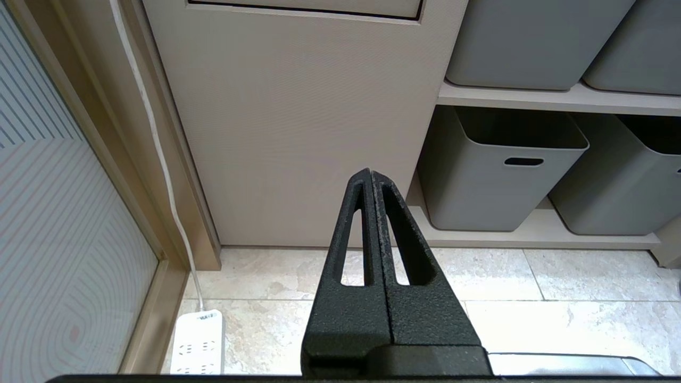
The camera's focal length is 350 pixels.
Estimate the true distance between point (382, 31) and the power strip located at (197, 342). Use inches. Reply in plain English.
Taking depth into account, point (382, 31) and the power strip located at (197, 342) are 25.8 inches apart.
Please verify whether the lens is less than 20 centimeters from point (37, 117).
No.
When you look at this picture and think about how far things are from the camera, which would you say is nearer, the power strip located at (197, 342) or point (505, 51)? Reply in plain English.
The power strip located at (197, 342) and point (505, 51) differ in depth, and the closer of them is point (505, 51).
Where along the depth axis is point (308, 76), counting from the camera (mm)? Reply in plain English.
The distance from the camera to point (308, 76) is 505 millimeters.
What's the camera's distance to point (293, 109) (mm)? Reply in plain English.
The depth of point (293, 109) is 547 millimeters.
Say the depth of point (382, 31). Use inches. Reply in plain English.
Measured from the camera, point (382, 31) is 18.1 inches away.
